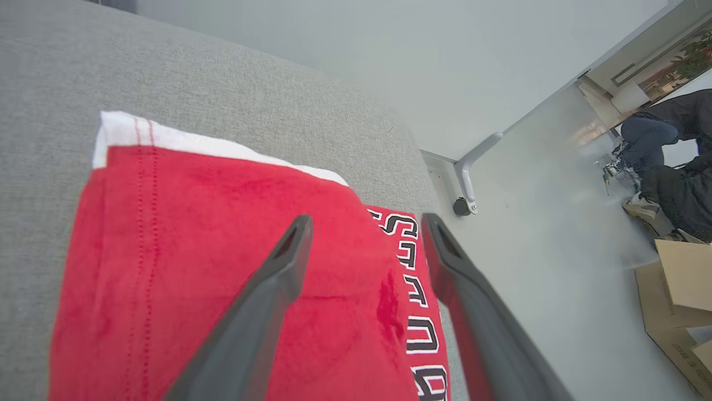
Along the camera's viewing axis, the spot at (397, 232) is 25.3 centimetres out.
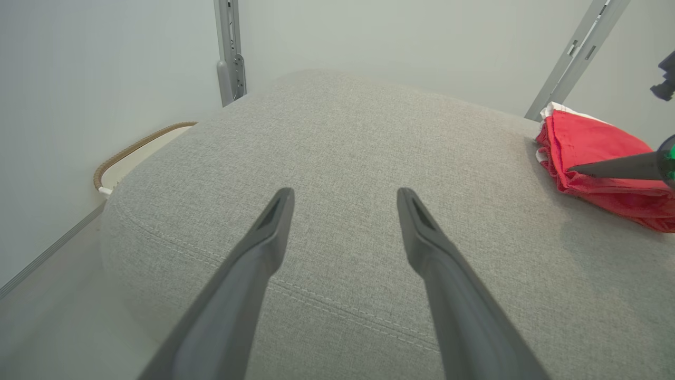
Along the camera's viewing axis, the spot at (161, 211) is 22.8 centimetres out.
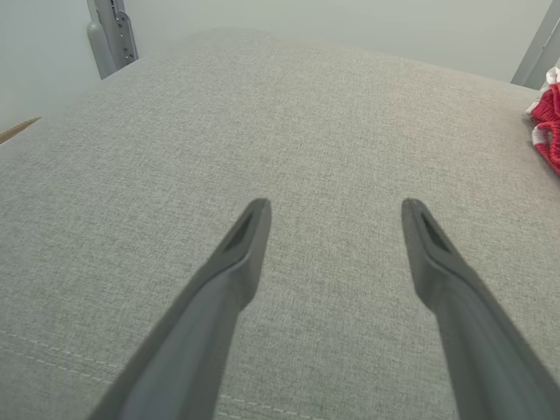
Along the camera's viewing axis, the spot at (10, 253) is 20.4 centimetres out.
